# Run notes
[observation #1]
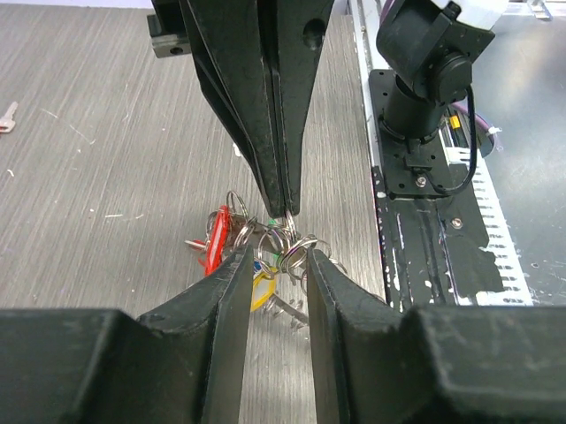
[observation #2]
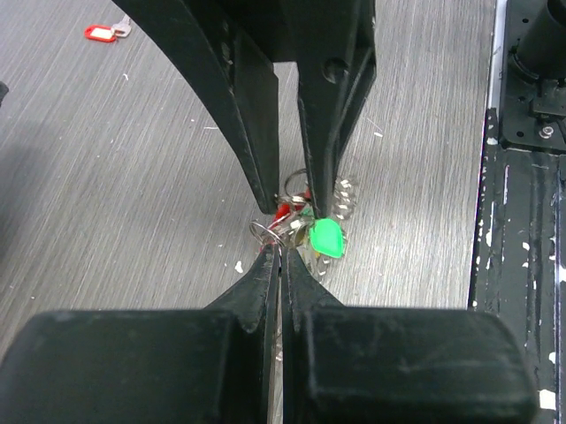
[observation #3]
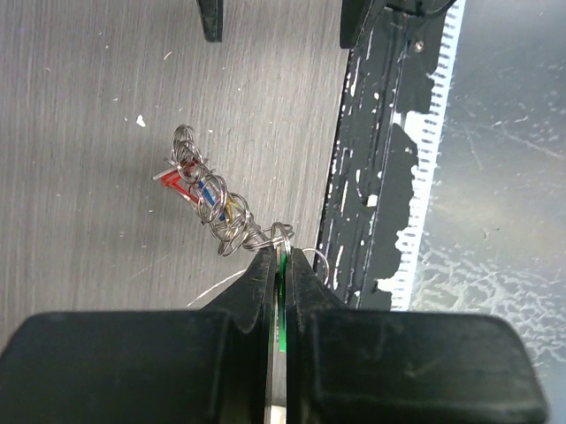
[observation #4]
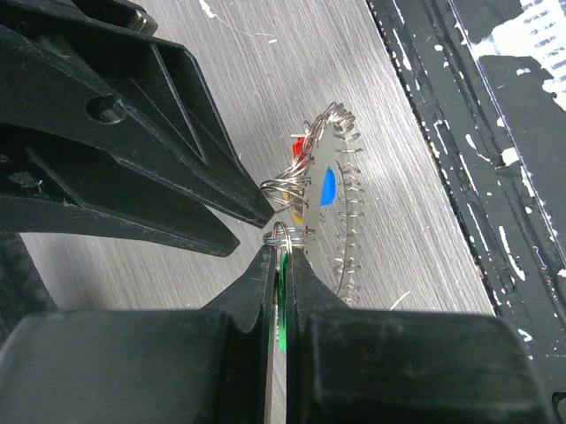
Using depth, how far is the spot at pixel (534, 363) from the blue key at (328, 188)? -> ~26.5 centimeters
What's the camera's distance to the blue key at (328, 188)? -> ~19.7 centimeters
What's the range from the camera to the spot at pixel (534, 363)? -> ~30.0 centimeters
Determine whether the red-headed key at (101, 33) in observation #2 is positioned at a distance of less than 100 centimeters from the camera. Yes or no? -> yes
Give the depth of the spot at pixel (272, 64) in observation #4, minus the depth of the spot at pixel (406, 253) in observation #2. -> 6.4 centimeters
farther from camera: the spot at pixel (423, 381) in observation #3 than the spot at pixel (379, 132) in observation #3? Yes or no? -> no
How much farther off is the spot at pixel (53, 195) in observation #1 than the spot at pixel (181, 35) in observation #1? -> ~20.6 centimeters
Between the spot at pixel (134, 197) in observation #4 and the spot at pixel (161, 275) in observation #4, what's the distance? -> ~31.3 centimeters
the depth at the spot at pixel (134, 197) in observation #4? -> ~13.1 centimeters
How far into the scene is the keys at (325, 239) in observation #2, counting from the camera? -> ~17.2 centimeters
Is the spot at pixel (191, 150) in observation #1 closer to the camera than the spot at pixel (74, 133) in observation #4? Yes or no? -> no
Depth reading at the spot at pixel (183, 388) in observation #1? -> ~5.6 centimeters
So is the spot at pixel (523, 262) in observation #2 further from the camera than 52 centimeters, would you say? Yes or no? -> no
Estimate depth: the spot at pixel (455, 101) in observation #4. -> ~30.8 centimeters
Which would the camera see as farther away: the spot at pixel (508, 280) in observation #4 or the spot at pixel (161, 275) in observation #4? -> the spot at pixel (161, 275) in observation #4
